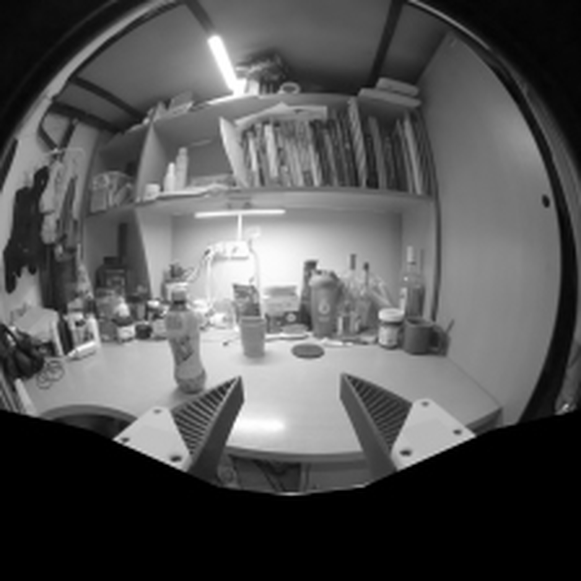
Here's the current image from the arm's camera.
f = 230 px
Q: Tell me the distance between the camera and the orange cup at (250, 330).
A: 58.1 centimeters
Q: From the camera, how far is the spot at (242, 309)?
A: 84.9 centimeters
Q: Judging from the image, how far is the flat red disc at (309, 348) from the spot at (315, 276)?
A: 23.0 centimeters
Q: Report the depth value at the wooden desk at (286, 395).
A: 41.8 centimeters
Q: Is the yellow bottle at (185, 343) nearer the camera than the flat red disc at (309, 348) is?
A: Yes
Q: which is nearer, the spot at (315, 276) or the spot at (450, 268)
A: The spot at (450, 268)
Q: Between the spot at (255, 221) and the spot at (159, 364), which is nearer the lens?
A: The spot at (159, 364)
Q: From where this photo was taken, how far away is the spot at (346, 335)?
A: 73.3 centimeters
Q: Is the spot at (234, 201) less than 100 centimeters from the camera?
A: Yes
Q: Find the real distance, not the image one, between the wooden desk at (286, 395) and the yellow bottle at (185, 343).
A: 22.0 centimeters
